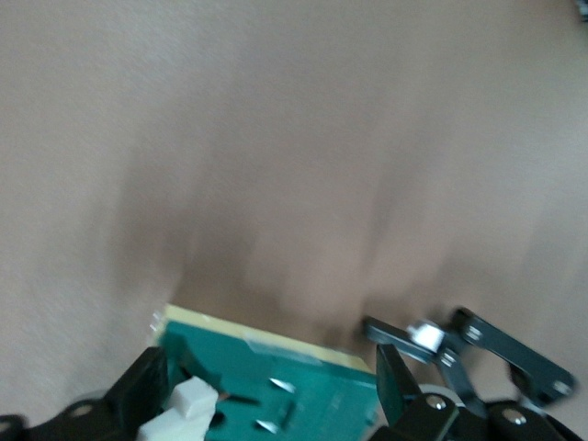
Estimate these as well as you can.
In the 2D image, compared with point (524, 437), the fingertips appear higher.
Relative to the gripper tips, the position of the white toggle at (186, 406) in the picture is lower.
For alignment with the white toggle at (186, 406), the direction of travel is left.
